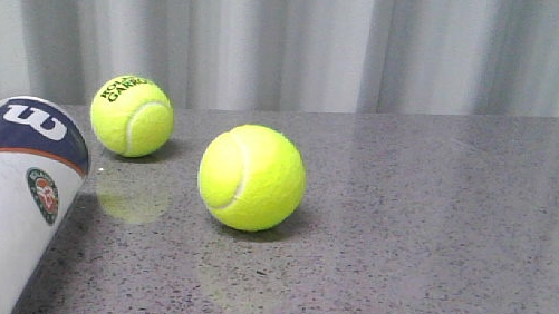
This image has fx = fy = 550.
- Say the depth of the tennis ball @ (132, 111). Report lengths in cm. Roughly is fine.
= 44
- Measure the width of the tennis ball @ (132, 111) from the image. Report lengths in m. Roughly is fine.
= 0.07
